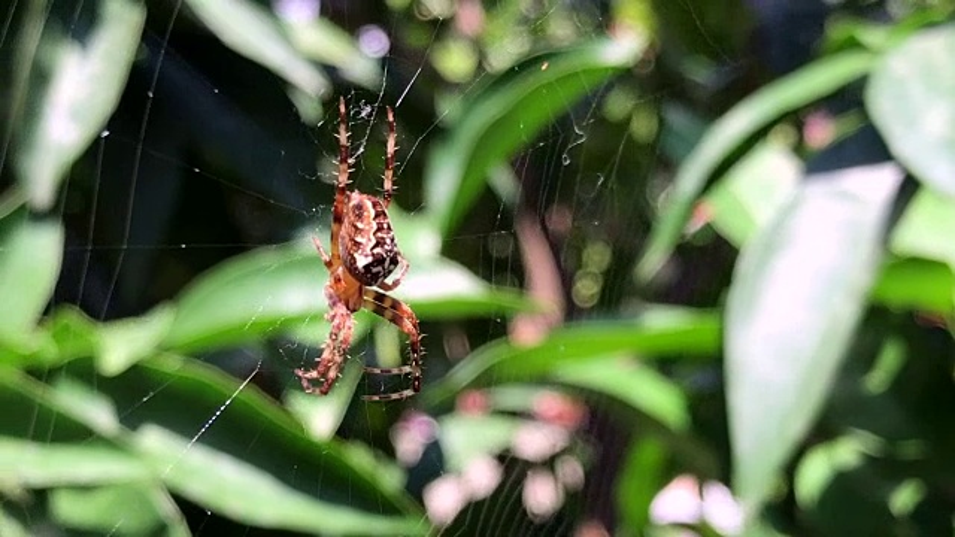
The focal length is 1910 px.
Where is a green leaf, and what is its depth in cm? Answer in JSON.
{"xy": [302, 297], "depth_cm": 23.4}
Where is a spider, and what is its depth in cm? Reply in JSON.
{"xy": [361, 273], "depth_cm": 23.5}
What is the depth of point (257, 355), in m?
0.24
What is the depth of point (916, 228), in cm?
25.8
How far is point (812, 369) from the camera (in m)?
0.22
